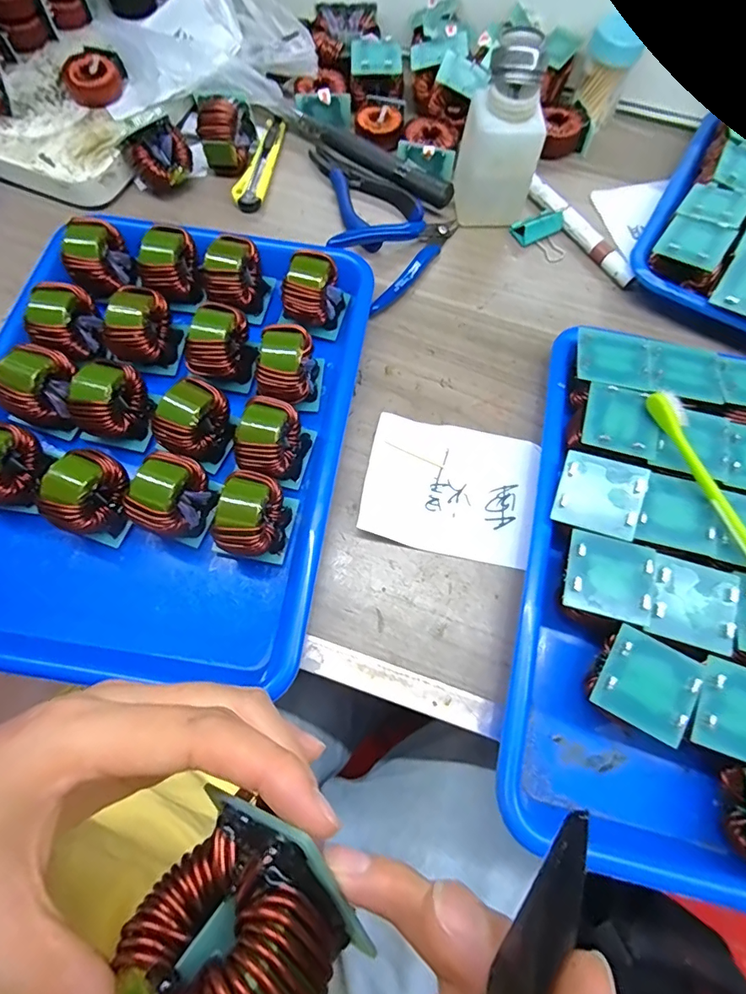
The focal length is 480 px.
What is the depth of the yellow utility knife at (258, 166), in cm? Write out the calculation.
Edges: (285, 123), (239, 209)
Actual size parallel to the image plane ≈ 8.8 cm
Apparent size = √((285 - 239)² + (209 - 123)²) = 98 px
Depth = focal length × actual size / apparent size = 480 × 8.8 / 98 = 43.1 cm
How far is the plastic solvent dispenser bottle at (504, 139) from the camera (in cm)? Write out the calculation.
Edges: (532, 28), (480, 227)
Actual size parallel to the image plane ≈ 16.1 cm
Apparent size = √((532 - 480)² + (227 - 28)²) = 206 px
Depth = focal length × actual size / apparent size = 480 × 16.1 / 206 = 37.5 cm
